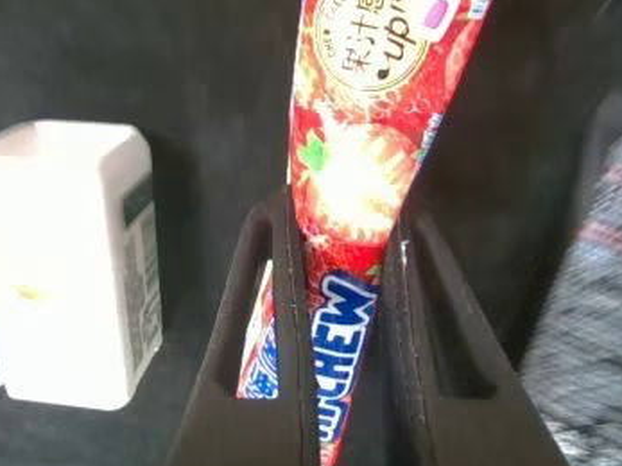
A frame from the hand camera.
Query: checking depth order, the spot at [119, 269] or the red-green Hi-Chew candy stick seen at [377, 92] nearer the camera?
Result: The red-green Hi-Chew candy stick seen at [377, 92]
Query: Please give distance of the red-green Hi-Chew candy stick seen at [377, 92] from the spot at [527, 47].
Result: Approx. 3.1 inches
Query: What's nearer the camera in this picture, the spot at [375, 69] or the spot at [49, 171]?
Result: The spot at [375, 69]
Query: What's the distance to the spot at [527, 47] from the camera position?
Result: Approx. 6.1 inches
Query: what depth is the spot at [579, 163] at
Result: Approx. 6.6 inches
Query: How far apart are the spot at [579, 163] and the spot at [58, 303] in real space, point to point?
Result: Approx. 6.0 inches
